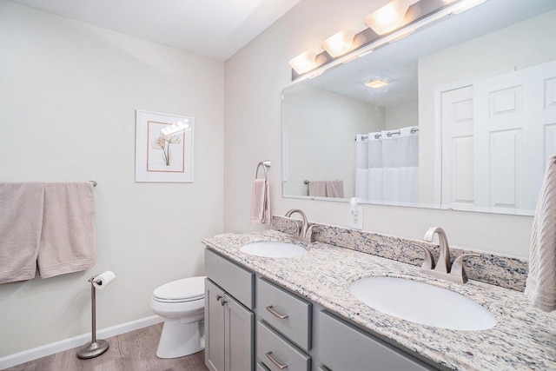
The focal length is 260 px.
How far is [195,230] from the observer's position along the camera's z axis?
2.51 m

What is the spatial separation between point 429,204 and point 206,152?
6.66 ft

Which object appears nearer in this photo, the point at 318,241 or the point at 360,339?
the point at 360,339

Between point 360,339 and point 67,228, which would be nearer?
point 360,339

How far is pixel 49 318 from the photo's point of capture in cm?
188

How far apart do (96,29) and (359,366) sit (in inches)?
107

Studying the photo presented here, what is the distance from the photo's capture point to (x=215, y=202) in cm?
264

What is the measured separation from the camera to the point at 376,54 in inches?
52.3

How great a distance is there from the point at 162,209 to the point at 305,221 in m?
1.40

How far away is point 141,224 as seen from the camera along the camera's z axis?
2240mm

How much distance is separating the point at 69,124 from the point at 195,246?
141 cm

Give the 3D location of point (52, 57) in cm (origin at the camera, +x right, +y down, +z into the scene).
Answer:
(-163, -92, 189)

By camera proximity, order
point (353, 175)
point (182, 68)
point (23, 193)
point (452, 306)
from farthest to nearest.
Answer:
point (182, 68)
point (23, 193)
point (353, 175)
point (452, 306)

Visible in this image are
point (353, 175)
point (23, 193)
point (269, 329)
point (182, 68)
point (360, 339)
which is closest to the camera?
point (360, 339)

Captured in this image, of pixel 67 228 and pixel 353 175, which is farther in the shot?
pixel 67 228

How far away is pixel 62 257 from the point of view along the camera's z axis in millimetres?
1863

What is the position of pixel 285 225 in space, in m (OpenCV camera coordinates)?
(0.05, 0.28, 1.86)

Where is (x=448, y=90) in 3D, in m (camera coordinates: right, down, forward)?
(0.69, -0.38, 1.06)

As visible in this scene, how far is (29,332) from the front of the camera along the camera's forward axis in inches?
71.4

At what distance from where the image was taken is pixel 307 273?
40.4 inches

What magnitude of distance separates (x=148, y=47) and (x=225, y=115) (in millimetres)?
856

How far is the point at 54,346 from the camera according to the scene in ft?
6.17

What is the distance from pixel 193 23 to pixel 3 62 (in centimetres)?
128
